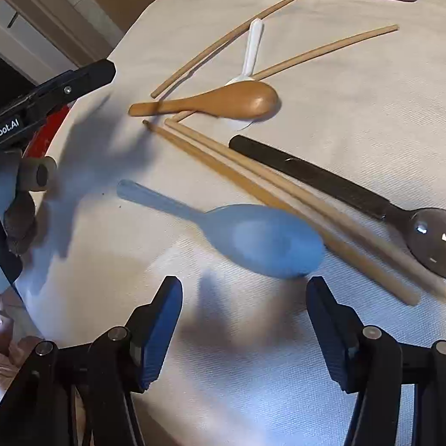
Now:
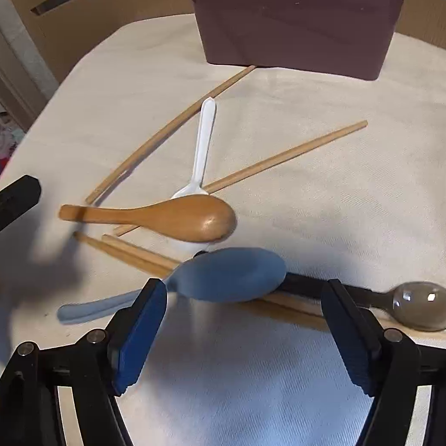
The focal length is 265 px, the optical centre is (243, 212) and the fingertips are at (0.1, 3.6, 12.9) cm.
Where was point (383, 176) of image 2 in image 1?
[416, 69]
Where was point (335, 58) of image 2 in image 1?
out of view
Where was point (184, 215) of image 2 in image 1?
[234, 96]
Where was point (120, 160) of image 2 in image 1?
[181, 65]
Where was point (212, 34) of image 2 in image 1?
out of view
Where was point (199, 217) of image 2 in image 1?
[247, 98]
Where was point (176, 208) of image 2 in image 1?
[227, 92]
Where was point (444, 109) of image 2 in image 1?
out of view
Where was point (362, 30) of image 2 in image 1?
out of view
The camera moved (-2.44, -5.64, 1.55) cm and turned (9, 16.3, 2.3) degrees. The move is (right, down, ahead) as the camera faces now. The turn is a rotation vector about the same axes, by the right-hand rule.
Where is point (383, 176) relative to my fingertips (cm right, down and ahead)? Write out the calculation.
Match in image 1: (416, 69)
Lens distortion: too large to triangulate
Estimated depth: about 16.7 cm
Right of the camera: about 9.9 cm
Down from the camera: about -2.6 cm
Offset = (right, down, depth) - fingertips = (9.9, -2.6, 16.7) - (0.1, 3.6, 12.9) = (9.8, -6.2, 3.8) cm
Between the fingers? no
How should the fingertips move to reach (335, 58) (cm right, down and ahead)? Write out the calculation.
Match in image 1: out of view, so can't triangulate
Estimated depth: about 20.3 cm
Right of the camera: about 8.5 cm
Down from the camera: about -14.2 cm
Offset = (right, down, depth) - fingertips = (8.5, -14.2, 20.3) - (0.1, 3.6, 12.9) = (8.4, -17.8, 7.4) cm
Between the fingers? no
